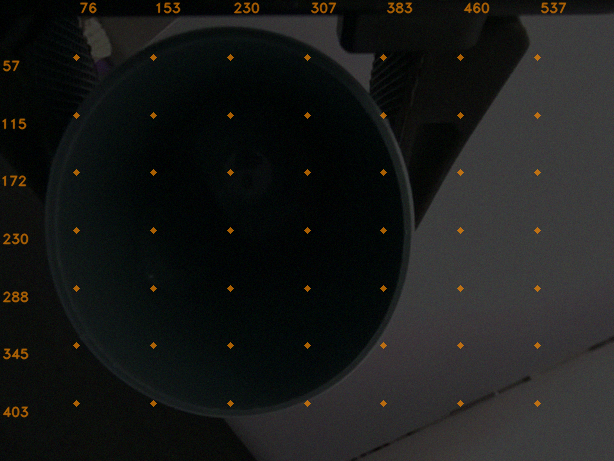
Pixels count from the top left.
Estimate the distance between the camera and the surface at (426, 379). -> 0.413 meters
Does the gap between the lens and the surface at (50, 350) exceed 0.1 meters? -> yes
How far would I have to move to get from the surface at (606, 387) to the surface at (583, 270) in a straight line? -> 0.102 meters
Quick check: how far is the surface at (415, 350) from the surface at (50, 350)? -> 0.314 meters
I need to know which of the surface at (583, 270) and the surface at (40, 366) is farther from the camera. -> the surface at (583, 270)
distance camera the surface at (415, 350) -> 0.410 meters
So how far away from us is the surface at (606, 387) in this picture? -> 0.371 meters
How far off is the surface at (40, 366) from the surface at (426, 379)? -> 0.335 meters
